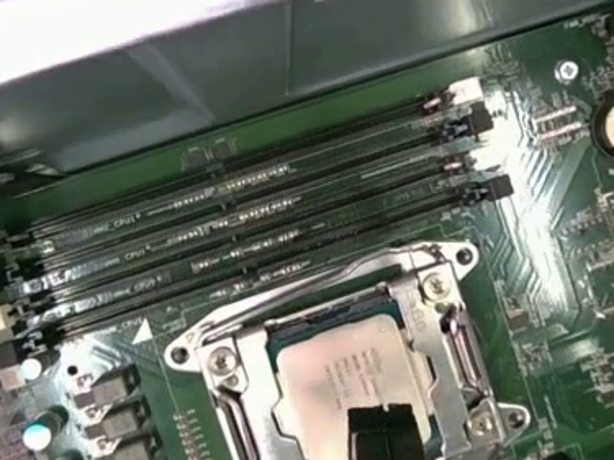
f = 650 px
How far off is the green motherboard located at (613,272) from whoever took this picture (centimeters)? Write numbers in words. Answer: twenty-one centimetres
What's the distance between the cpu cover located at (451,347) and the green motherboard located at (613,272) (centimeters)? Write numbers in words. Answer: six centimetres
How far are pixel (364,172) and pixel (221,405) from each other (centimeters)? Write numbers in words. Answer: eight centimetres
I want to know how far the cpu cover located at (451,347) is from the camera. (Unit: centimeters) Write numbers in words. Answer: twenty centimetres
